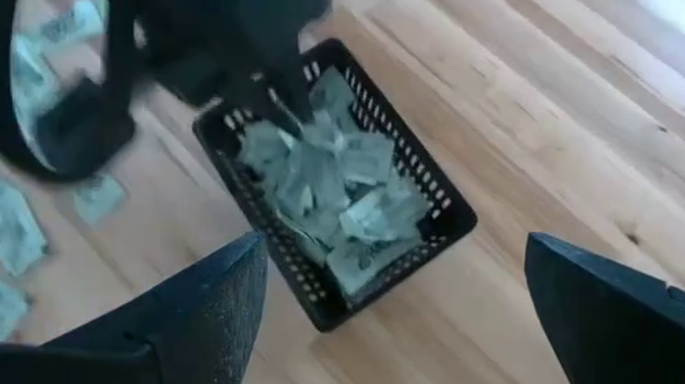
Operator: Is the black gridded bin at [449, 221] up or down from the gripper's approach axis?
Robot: down
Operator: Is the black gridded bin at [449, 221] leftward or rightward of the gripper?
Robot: right
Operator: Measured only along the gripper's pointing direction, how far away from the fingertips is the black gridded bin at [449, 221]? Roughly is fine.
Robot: approximately 6 in
